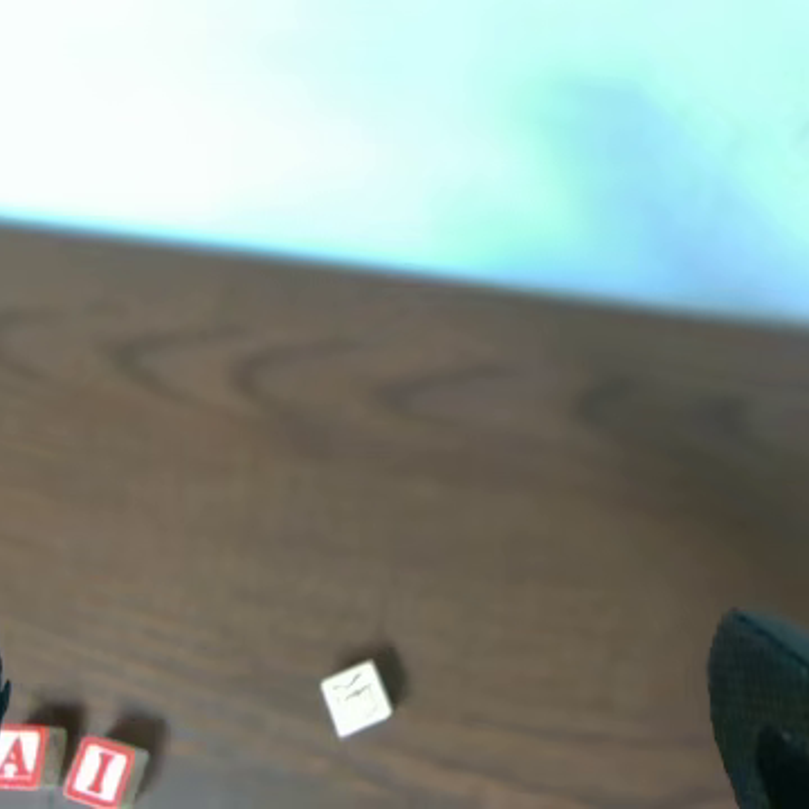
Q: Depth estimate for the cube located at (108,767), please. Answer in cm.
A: About 38.5 cm.
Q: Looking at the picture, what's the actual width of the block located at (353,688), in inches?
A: Something like 1.2 in.
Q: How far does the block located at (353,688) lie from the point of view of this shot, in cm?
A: I'd estimate 39.9 cm.
